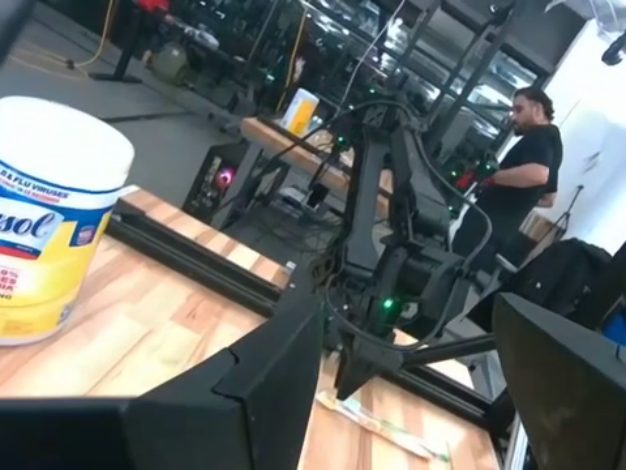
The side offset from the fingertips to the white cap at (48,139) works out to 271 mm left.
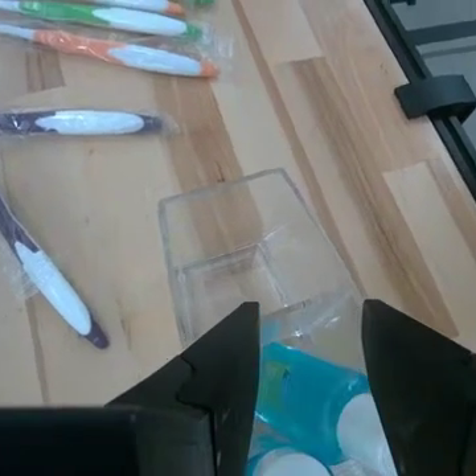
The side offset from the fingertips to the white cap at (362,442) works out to 18 mm right.
